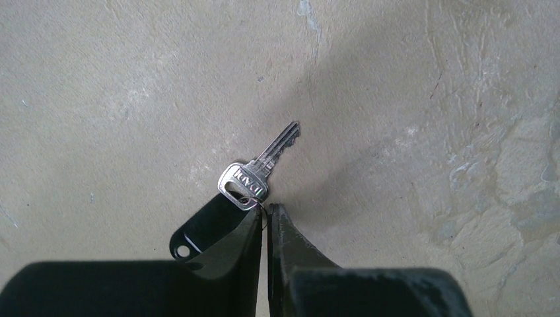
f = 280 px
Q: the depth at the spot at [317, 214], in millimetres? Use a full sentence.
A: Along the camera's viewing axis, the spot at [317, 214] is 151 mm out.
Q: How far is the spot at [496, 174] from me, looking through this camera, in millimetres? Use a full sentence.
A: From the viewpoint of this photo, the spot at [496, 174] is 137 mm away.
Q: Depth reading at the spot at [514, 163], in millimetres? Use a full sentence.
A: The range from the camera to the spot at [514, 163] is 135 mm.
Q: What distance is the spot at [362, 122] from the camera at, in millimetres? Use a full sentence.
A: The camera sees the spot at [362, 122] at a depth of 136 mm.
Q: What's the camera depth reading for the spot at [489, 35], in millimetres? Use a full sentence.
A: From the lens, the spot at [489, 35] is about 121 mm away.
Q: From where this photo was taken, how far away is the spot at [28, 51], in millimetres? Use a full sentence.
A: Looking through the camera, the spot at [28, 51] is about 139 mm away.
